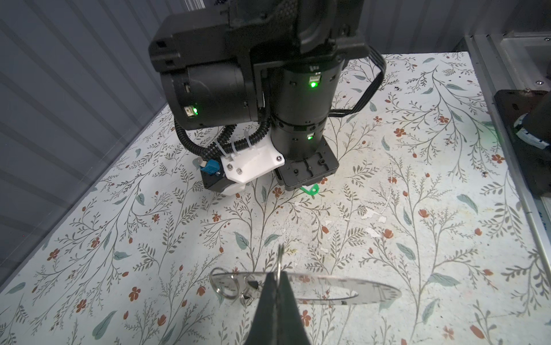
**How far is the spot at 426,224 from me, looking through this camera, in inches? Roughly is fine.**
10 in

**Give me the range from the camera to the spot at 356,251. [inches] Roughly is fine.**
10 in

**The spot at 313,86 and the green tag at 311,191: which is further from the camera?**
the green tag at 311,191

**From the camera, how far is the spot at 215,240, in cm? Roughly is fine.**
29 cm

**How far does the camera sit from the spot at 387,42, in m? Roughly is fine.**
0.52 m

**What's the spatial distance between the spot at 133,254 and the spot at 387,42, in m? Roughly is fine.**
0.72 m

